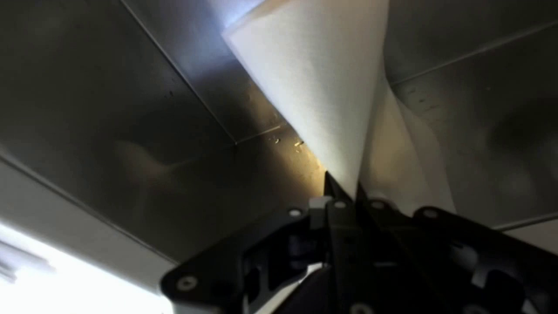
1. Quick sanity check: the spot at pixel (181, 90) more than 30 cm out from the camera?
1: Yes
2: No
2
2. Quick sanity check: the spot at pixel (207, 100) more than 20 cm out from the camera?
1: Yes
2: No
1
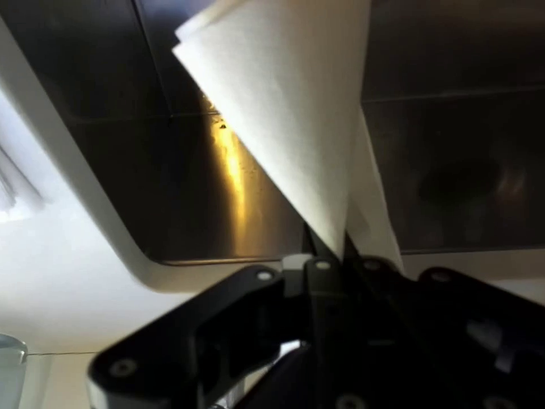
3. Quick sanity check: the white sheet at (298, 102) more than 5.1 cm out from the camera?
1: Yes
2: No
1
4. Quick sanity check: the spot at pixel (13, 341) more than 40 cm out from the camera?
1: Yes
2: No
2
